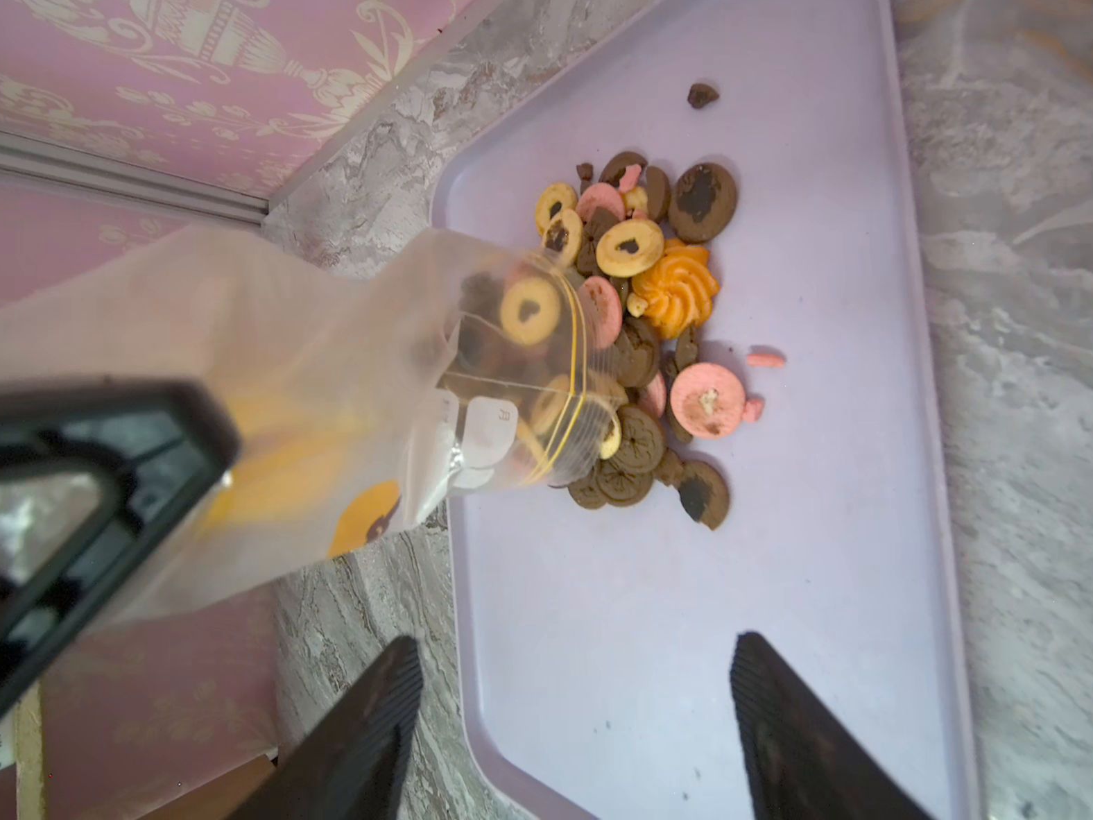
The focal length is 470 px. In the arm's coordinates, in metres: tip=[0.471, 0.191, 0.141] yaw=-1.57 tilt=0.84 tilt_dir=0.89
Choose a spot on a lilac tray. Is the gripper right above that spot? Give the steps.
Lilac tray: at (768, 601)
Where the gripper would land: (775, 539)
Error right in the picture ≈ -0.003 m
Error up in the picture ≈ -0.025 m
Picture right, in the arm's axes = (cos(yaw), sin(yaw)) = (cos(-1.57), sin(-1.57)) = (0.001, -1.000)
Picture up, in the arm's axes = (-sin(yaw), cos(yaw)) = (1.000, 0.001)
Move = error right · picture right + error up · picture up = -0.003 · (0.001, -1.000) + (-0.025) · (1.000, 0.001) = (-0.025, 0.003) m
Target = tip + move = (0.471, 0.191) + (-0.025, 0.003) = (0.446, 0.194) m
Length of the move = √((-0.025)² + 0.003²) = 0.025 m
Lined up (within 0.02 m)? 0.025 ≥ 0.02, so no
